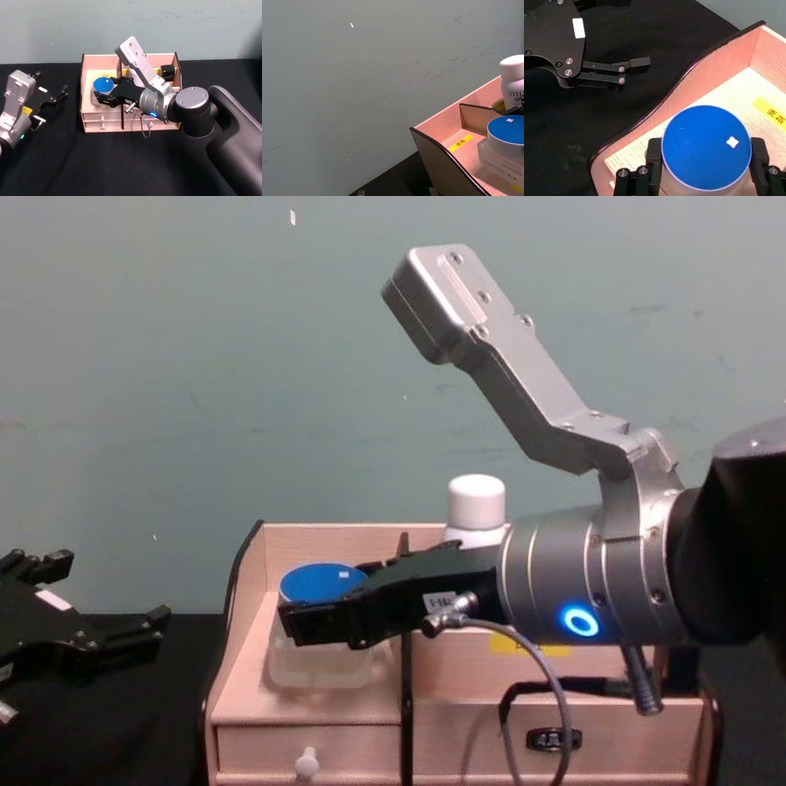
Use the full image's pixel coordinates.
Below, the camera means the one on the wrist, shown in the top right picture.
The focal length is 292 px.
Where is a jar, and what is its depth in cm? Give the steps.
Location: (705, 151)
Edge pixels: (662, 156), (750, 157)
Apparent span = sqrt((750 - 662)**2 + (157 - 156)**2) = 88 px
Actual span ~ 4.7 cm
Distance = focal length * actual span / apparent span = 292 * 4.7 / 88 = 15.6 cm
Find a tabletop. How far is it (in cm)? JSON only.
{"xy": [525, 124], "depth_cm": 32.6}
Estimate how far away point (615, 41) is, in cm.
44.6
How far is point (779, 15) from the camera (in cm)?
43.8
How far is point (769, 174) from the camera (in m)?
0.145
